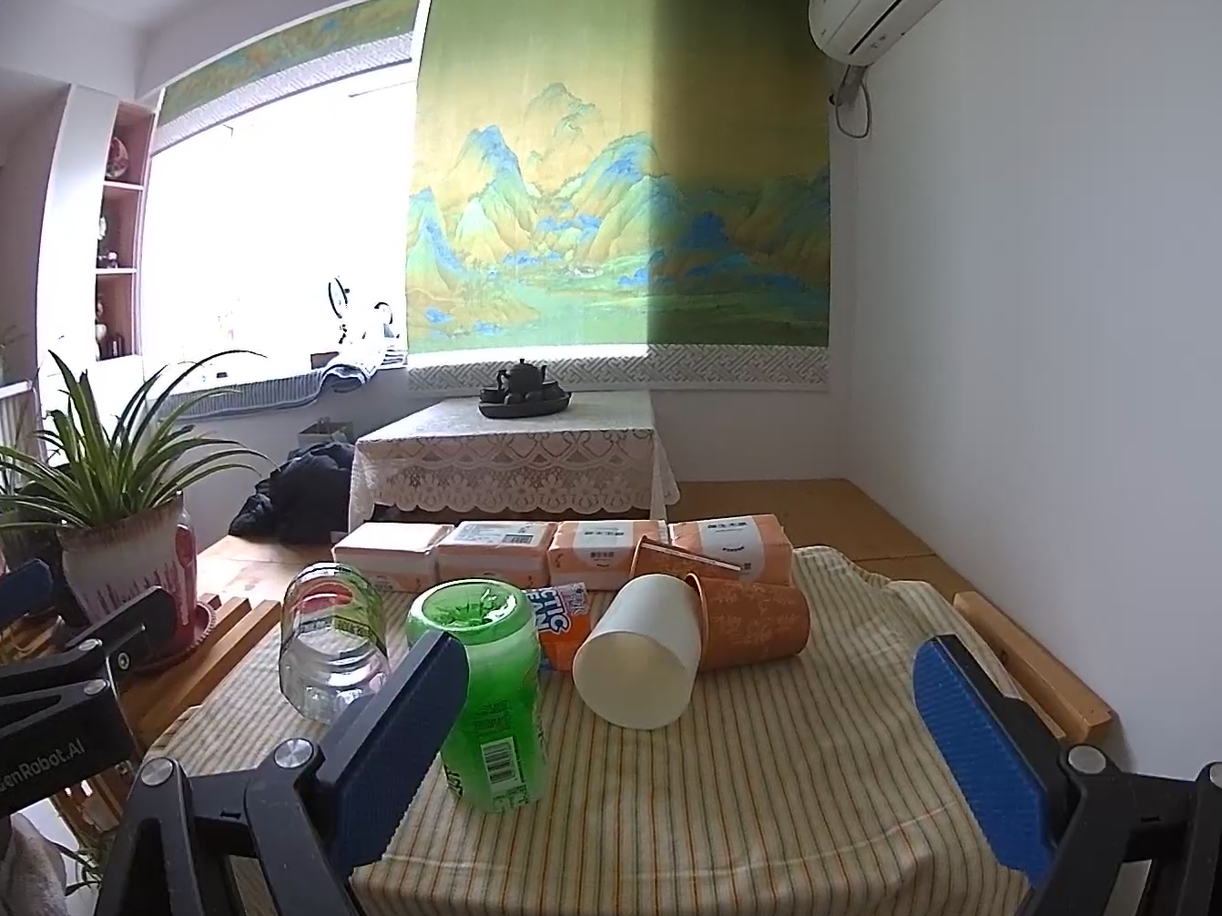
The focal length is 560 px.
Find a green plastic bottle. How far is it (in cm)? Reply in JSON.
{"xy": [491, 752], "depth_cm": 24.5}
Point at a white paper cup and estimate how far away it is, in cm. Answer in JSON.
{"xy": [637, 662], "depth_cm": 32.0}
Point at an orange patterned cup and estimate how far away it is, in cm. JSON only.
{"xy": [748, 620], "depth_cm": 38.1}
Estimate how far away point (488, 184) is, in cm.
162.3
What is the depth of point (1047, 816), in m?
0.053
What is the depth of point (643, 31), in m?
1.496
